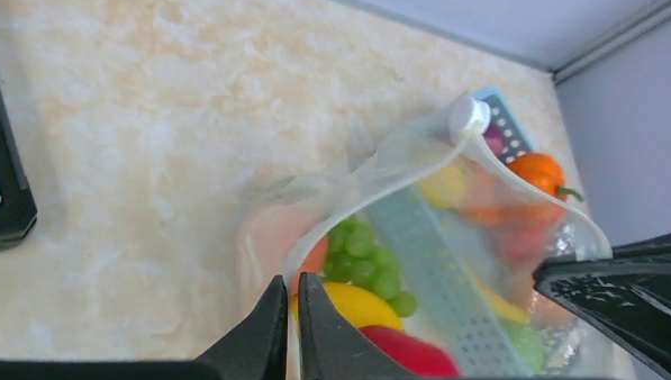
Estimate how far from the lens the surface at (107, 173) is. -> I'd estimate 0.388m.
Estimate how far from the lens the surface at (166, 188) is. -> I'd estimate 0.413m.
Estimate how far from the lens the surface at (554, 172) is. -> I'd estimate 0.543m.
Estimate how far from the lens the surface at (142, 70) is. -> I'd estimate 0.440m.
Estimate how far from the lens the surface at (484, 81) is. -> I'd estimate 0.738m.
